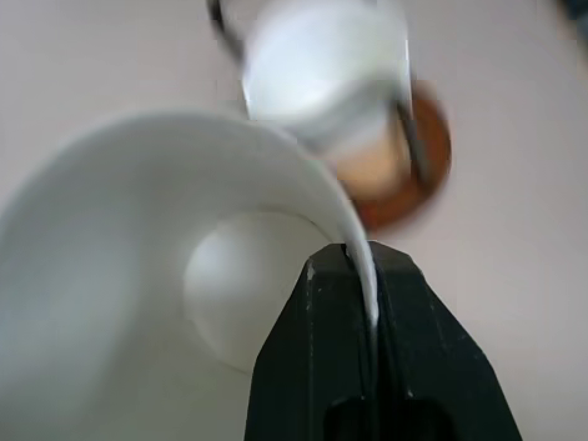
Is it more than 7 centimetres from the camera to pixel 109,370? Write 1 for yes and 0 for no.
1

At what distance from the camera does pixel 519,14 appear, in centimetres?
27.1 centimetres

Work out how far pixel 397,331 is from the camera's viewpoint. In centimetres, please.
6.4 centimetres

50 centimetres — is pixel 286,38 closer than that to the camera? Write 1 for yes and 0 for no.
1

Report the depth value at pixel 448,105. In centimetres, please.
26.7 centimetres

